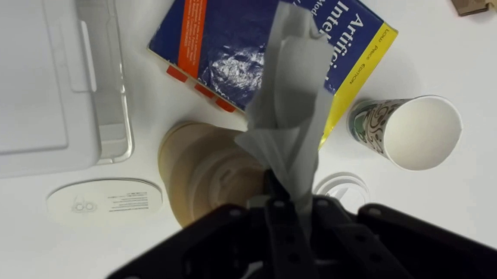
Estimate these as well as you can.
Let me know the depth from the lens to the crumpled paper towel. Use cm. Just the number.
14.6
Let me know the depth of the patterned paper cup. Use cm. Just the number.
35.5
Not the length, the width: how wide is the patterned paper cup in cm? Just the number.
7.7
